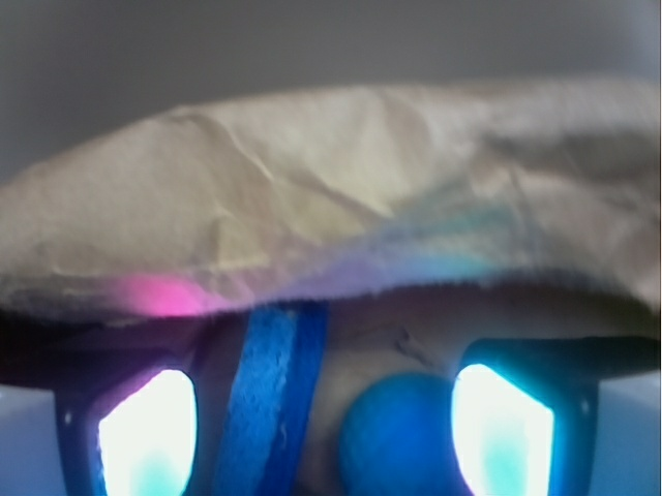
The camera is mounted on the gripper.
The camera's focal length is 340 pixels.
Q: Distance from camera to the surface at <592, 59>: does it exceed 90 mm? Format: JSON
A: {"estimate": true}
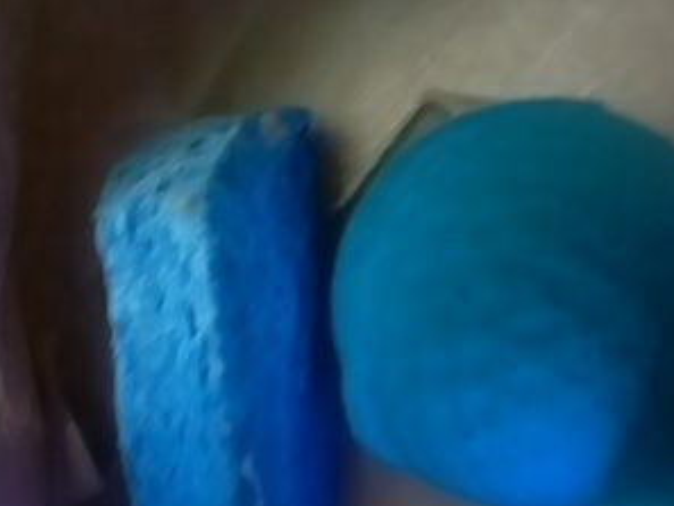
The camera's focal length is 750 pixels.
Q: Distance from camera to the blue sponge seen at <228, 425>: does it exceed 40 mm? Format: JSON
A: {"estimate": true}
